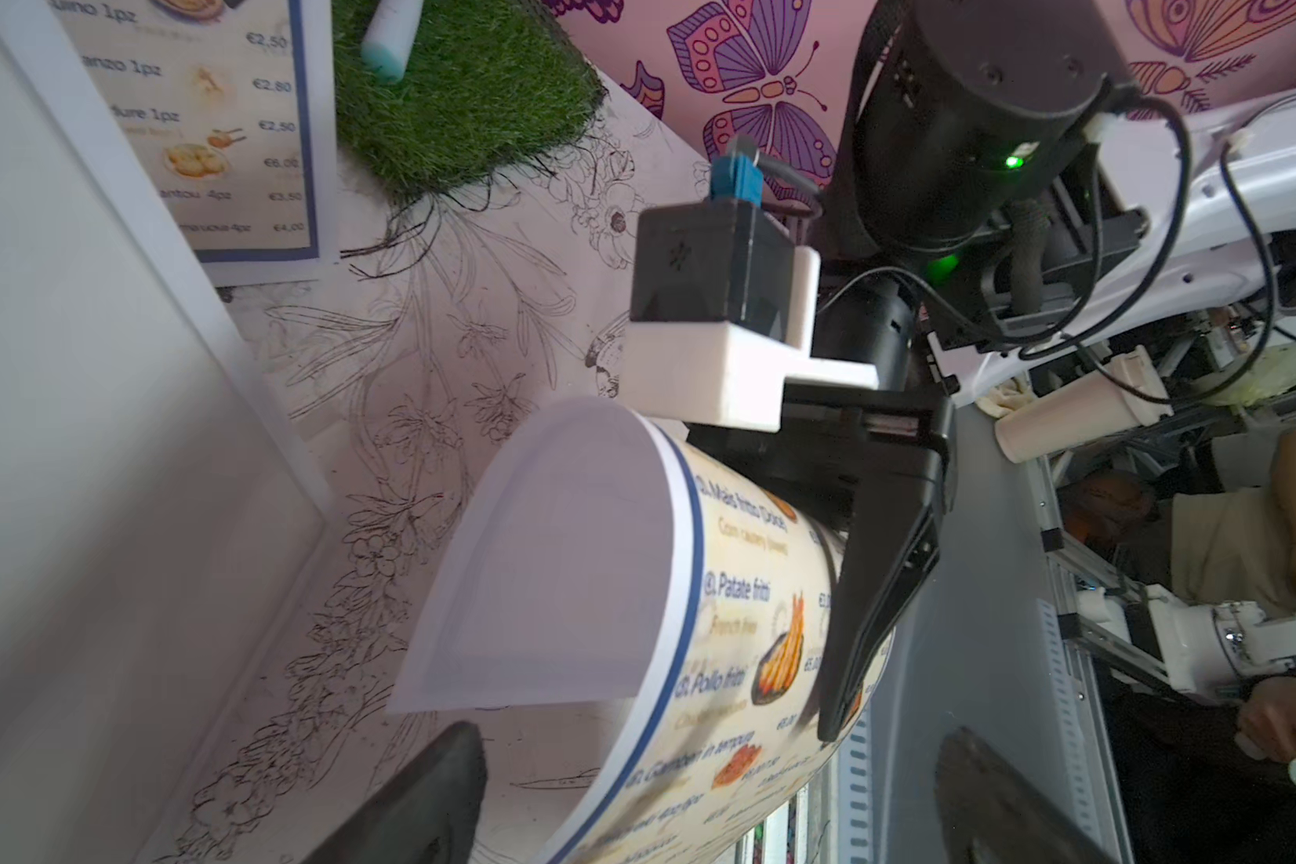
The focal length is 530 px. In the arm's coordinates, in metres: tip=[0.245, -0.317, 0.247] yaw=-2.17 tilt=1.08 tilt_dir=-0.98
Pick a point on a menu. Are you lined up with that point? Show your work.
Menu: at (223, 108)
Going straight down, the gripper lands at: (696, 756)
Offset right in the picture ~ -0.158 m
Offset up in the picture ~ 0.231 m
Picture right, in the arm's axes = (cos(yaw), sin(yaw)) = (cos(-2.17), sin(-2.17)) = (-0.564, -0.826)
Picture up, in the arm's axes = (-sin(yaw), cos(yaw)) = (0.826, -0.564)
Move = offset right * picture right + offset up * picture up = -0.158 * (-0.564, -0.826) + 0.231 * (0.826, -0.564) = (0.280, 0.000) m
Goal = tip + move = (0.245, -0.317) + (0.280, 0.000) = (0.525, -0.317) m
Length of the move = sqrt(0.280**2 + 0.000**2) = 0.280 m
Lined up (within 0.02 m)? 0.280 >= 0.02, so no
